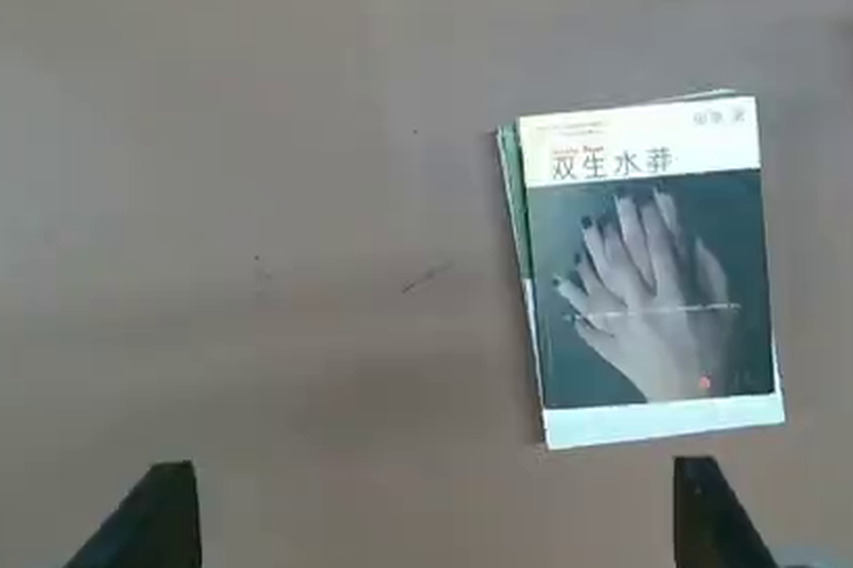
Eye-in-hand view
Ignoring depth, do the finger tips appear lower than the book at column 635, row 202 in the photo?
Yes.
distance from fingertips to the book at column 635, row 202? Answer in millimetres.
About 430 mm straight-line.
